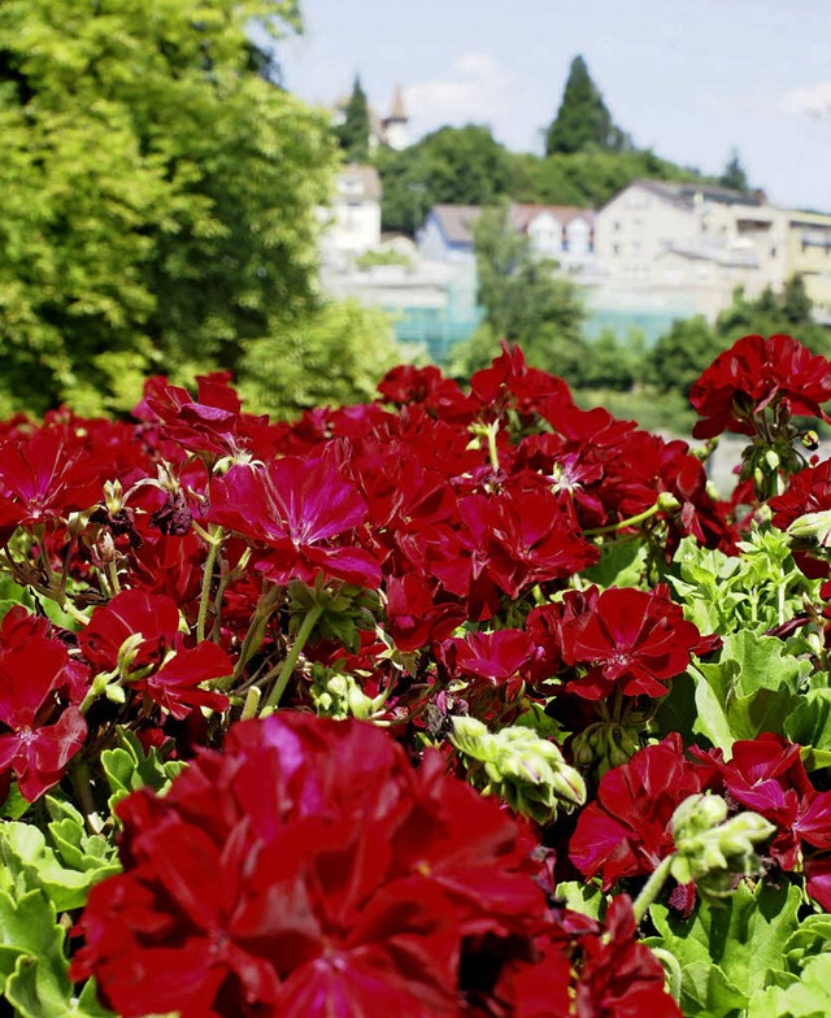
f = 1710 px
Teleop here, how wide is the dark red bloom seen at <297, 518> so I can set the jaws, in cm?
roughly 5.8 cm
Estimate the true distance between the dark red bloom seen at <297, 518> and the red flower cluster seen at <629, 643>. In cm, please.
roughly 11.0 cm
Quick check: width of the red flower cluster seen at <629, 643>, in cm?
roughly 4.1 cm
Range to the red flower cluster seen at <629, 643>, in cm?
roughly 53.3 cm
